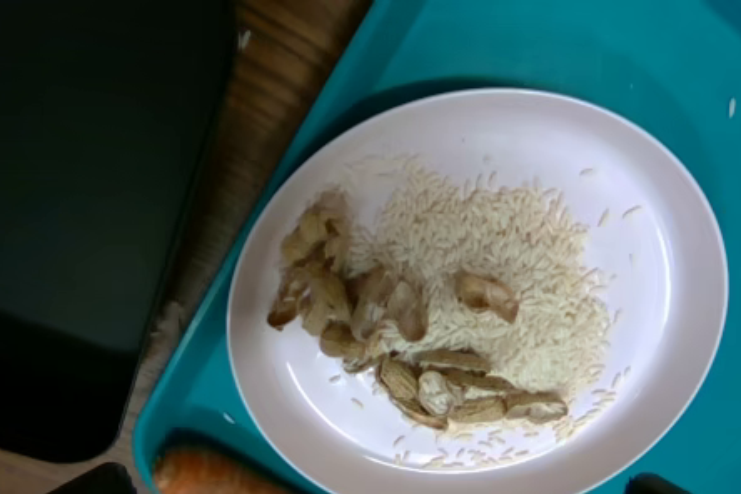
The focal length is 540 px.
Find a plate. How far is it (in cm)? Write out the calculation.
Pixel: (539, 139)
Opposite edges: (229, 305), (726, 305)
Apparent size = 726 - 229 = 497 px
Actual size ≈ 18.2 cm
Depth = focal length * actual size / apparent size = 540 * 18.2 / 497 = 19.8 cm
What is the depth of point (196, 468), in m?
0.23
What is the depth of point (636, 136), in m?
0.17
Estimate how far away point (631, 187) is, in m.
0.19
